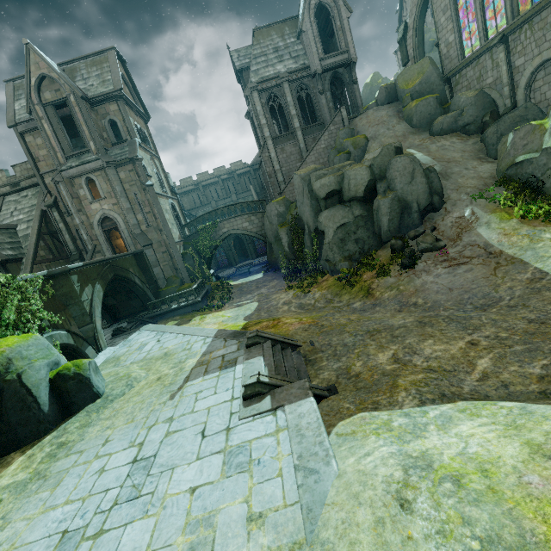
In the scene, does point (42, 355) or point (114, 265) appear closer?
point (42, 355)

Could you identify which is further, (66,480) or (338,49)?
(338,49)

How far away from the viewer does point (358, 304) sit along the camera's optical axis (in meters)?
14.7

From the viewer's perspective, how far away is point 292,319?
13.9m

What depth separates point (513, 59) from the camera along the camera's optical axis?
18.0 metres

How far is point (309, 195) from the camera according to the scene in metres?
21.5

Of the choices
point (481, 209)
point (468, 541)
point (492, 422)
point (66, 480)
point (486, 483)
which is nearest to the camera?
point (468, 541)

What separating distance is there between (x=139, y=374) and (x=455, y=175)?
19793 mm

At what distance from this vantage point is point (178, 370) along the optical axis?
394 inches

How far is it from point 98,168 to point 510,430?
28.2 metres

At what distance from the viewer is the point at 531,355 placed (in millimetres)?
6738

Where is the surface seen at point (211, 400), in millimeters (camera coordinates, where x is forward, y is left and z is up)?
(7512, 1749, -3415)

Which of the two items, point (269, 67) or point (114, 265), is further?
point (269, 67)

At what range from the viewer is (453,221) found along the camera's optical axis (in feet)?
48.8

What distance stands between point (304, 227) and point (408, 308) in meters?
13.6

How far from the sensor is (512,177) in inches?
588

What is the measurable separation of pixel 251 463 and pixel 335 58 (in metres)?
34.6

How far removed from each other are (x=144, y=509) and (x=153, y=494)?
0.24 m

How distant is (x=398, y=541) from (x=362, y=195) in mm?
17376

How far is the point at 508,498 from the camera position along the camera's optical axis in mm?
3238

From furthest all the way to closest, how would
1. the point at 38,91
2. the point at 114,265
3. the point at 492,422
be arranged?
the point at 38,91
the point at 114,265
the point at 492,422

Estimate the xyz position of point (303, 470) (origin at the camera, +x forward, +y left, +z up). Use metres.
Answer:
(4.63, -0.47, -3.28)

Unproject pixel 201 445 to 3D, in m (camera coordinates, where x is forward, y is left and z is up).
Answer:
(5.98, 1.62, -3.69)
